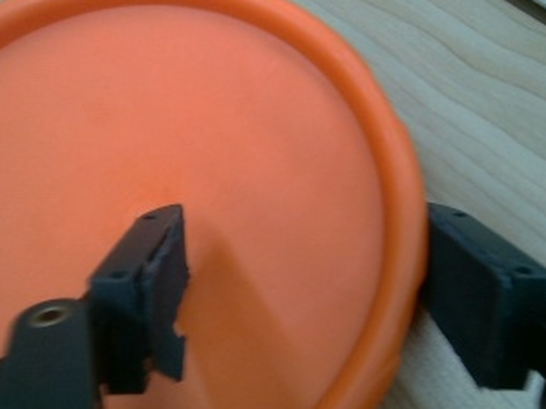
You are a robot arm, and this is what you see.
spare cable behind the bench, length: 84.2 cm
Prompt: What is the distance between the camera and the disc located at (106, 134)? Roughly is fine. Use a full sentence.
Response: From the look of it, the disc located at (106, 134) is 4 in from the camera.

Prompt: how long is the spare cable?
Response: The spare cable is 84.2 cm long.

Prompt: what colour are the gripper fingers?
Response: They're black or very dark.

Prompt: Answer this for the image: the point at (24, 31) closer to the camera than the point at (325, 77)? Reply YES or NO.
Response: NO

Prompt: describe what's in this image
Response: A wrist or gripper camera view of a round, raised-rim plastic object on a wood-grain surface, with one gripper finger over it and the other beside its rim.

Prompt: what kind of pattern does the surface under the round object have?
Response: It has a wavy wood-grain pattern.

